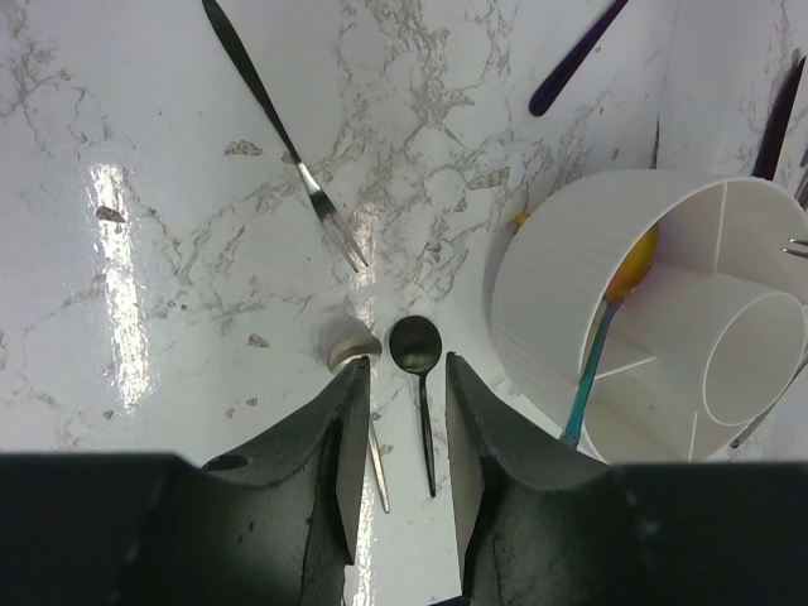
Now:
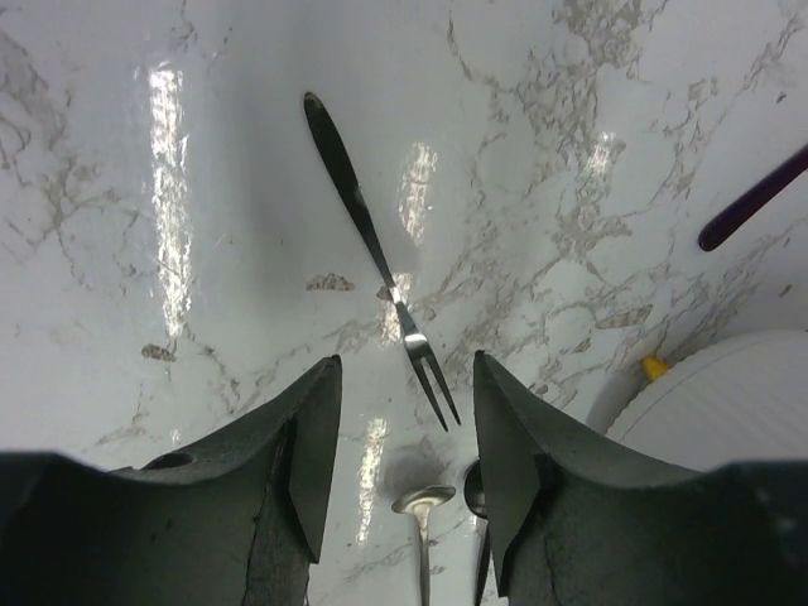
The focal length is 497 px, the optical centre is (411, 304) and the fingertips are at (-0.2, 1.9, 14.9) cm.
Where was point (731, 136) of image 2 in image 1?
[528, 24]
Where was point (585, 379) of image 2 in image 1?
[471, 238]
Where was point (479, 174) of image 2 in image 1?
[342, 56]
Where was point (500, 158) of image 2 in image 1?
[356, 42]
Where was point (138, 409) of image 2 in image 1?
[96, 270]
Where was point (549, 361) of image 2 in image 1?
[436, 220]
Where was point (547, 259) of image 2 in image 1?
[412, 126]
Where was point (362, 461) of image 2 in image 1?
[296, 323]
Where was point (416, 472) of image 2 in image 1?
[345, 335]
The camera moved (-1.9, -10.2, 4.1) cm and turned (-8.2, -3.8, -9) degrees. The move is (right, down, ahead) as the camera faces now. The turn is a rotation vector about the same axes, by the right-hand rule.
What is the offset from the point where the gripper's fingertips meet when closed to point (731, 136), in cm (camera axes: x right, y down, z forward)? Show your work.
In image 1: (528, 24)
Lens distortion: small
Corrected for the turn = (528, 24) rotated by (8.2, 3.8, 9) degrees = (631, -58)
Parallax in y = -58 - 136 = -194 px
Pixels from centre = -58 - 304 = -362 px
Depth = (focal length * move down - pixels from centre * move ahead) / parallax = (497 * (-10.2) - (-362) * 4.1) / (-194) = (-5069.4 - (-1484.2)) / (-194) = -3585.2 / (-194) = 18.5 cm
Right of the camera ≈ 12.1 cm
Down from the camera ≈ -6.3 cm
Offset = (right, down, depth) - fingertips = (12.1, -6.3, 18.5) - (-0.2, 1.9, 14.9) = (12.3, -8.2, 3.6) cm
Between the fingers? no
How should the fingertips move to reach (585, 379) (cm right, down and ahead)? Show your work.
In image 1: (471, 238)
Lens distortion: small
Corrected for the turn = (471, 238) rotated by (8.2, 3.8, 9) degrees = (523, 176)
Parallax in y = 176 - 379 = -203 px
Pixels from centre = 176 - 304 = -128 px
Depth = (focal length * move down - pixels from centre * move ahead) / parallax = (497 * (-10.2) - (-128) * 4.1) / (-203) = (-5069.4 - (-524.8)) / (-203) = -4544.6 / (-203) = 22.4 cm
Right of the camera = (x - centre x) * depth / focal length = (585 - 411) * 22.4 / 497 = 7.8 cm
Down from the camera = (y - centre y) * depth / focal length = (379 - 304) * 22.4 / 497 = 3.4 cm
Offset = (right, down, depth) - fingertips = (7.8, 3.4, 22.4) - (-0.2, 1.9, 14.9) = (8.0, 1.5, 7.5) cm
Between the fingers? no
